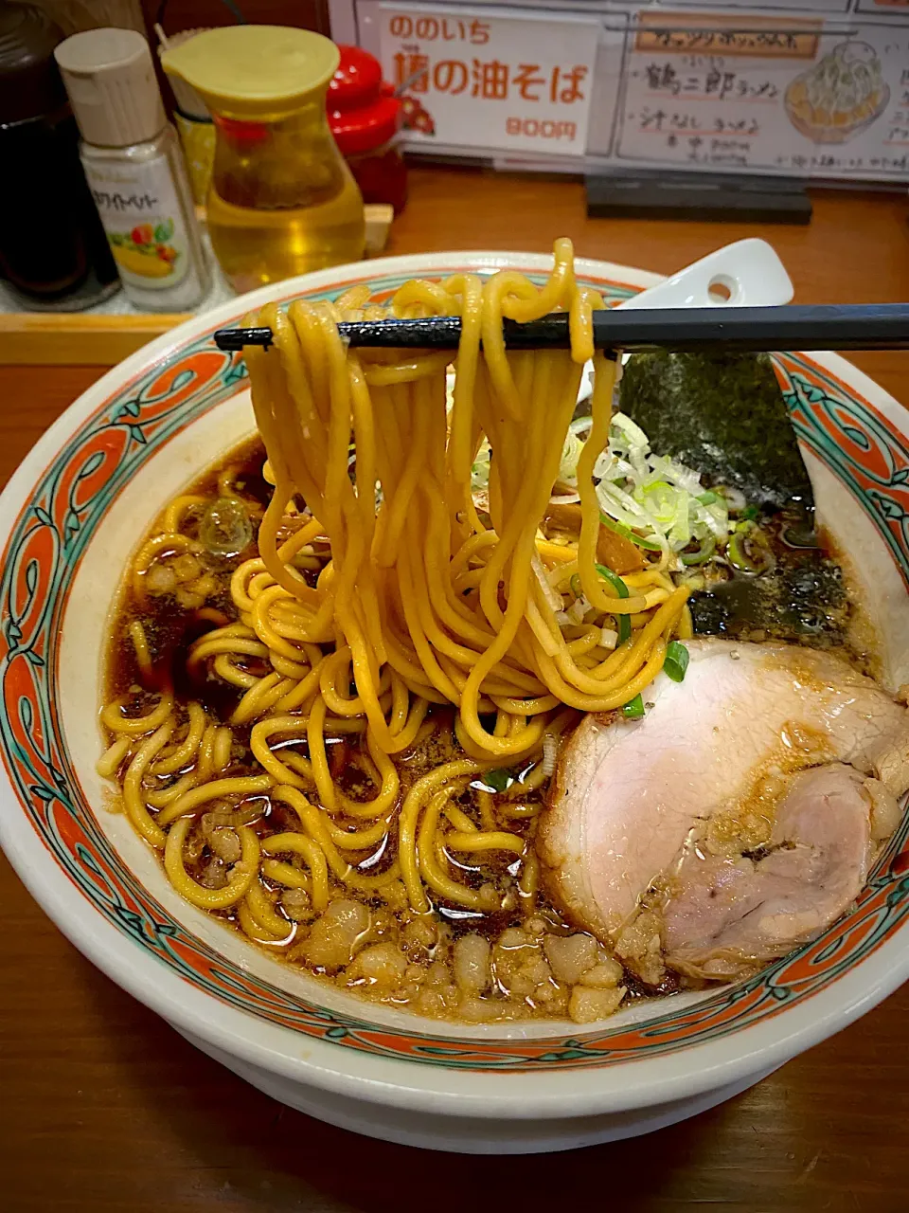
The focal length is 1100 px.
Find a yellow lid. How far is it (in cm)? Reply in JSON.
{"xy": [254, 67], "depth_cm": 39.3}
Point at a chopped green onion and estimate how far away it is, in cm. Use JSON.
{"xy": [622, 594], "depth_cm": 32.8}
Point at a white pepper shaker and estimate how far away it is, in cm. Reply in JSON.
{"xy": [136, 168], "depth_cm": 40.2}
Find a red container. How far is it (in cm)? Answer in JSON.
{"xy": [367, 128], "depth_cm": 46.6}
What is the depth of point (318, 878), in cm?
30.9
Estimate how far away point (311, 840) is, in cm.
31.6
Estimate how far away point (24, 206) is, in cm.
41.4
